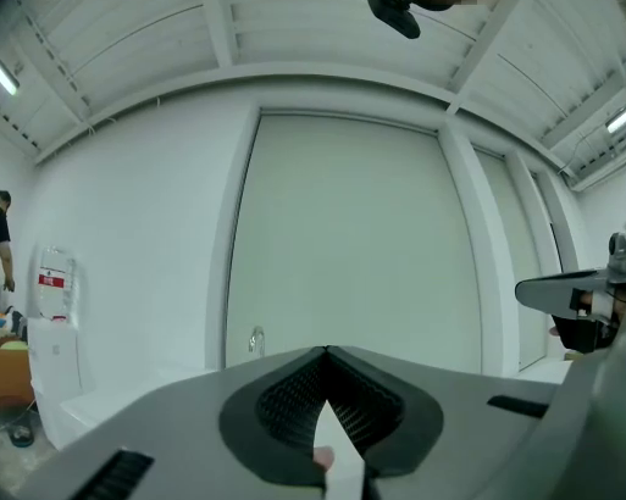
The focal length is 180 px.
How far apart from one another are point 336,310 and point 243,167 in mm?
993

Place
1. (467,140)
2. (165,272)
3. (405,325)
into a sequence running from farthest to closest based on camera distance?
1. (467,140)
2. (405,325)
3. (165,272)

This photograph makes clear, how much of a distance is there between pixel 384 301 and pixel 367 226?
43.3 centimetres

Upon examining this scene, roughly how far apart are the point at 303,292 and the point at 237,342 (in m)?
0.405

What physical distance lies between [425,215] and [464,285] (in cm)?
53.1

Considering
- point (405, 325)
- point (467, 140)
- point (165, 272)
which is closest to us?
point (165, 272)

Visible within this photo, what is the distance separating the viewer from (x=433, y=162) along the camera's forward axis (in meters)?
1.214

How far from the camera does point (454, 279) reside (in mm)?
952

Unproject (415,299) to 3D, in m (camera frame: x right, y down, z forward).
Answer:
(0.565, 0.275, 0.910)

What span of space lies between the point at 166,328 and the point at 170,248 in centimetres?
37.2

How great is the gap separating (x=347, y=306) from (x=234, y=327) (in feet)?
1.845

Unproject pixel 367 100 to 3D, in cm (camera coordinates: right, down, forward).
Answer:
(39.0, -113.7, 113.9)

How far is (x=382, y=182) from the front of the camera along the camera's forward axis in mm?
1115

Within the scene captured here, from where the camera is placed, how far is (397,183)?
1.121 meters

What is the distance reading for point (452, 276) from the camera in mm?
959

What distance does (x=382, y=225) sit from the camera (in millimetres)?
1026

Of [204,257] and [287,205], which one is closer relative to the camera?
[204,257]

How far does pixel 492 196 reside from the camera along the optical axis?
95.7 centimetres

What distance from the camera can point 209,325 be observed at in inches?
28.47

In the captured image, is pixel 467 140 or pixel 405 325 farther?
pixel 467 140

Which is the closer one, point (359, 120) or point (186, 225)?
point (186, 225)

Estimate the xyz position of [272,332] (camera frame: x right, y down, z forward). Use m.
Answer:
(-0.197, 0.393, 0.835)

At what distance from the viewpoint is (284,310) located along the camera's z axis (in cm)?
86.9
